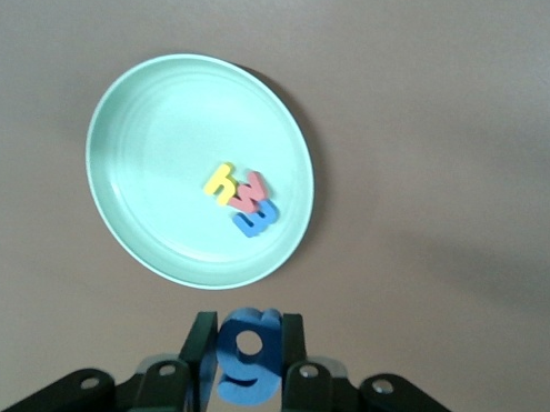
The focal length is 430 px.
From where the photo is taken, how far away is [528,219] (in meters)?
0.32

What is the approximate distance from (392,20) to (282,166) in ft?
0.45

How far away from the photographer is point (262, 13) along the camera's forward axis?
31.8 centimetres

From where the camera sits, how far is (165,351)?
0.46 meters

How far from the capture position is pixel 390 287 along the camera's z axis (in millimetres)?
371

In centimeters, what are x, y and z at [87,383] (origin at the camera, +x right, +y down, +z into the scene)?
(-4.8, 4.5, 11.0)

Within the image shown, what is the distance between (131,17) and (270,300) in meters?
0.27

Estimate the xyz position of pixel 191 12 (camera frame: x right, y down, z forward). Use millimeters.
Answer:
(-65, -152, 331)

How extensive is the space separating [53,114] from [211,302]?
23.1 centimetres

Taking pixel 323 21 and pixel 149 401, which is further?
pixel 323 21

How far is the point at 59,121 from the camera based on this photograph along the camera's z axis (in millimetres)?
395

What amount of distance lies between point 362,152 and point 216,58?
0.14 m

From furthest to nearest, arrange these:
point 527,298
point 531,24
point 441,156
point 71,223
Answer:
point 71,223, point 527,298, point 441,156, point 531,24

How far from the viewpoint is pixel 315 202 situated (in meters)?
0.36

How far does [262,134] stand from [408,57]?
0.12 m

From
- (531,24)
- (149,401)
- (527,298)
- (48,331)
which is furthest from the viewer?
(48,331)

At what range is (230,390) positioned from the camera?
14.7cm

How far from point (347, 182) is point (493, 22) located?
0.499 feet

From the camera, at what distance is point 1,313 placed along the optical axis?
507mm

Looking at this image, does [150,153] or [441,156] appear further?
[150,153]

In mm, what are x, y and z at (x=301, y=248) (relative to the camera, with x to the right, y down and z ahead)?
(23, 37, 379)

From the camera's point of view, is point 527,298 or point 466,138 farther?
point 527,298

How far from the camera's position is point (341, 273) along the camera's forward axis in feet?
1.24
